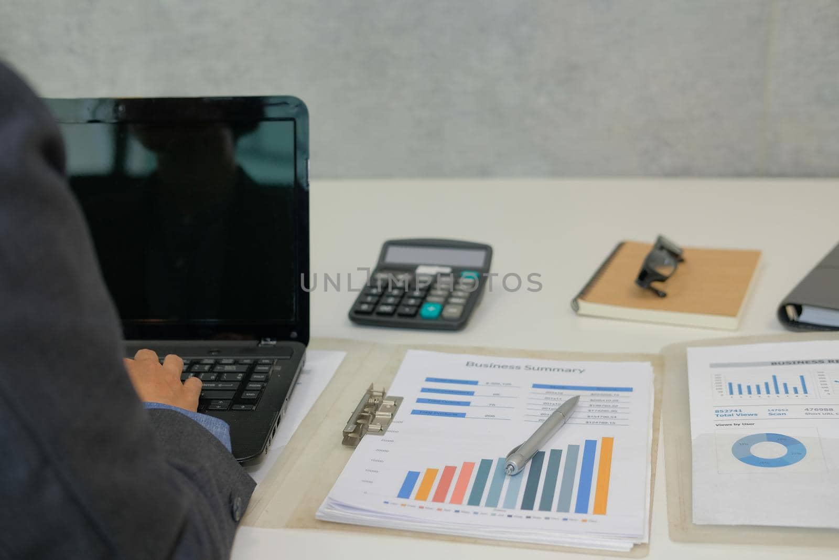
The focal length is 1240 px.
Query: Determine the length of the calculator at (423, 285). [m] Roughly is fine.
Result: 0.14 metres
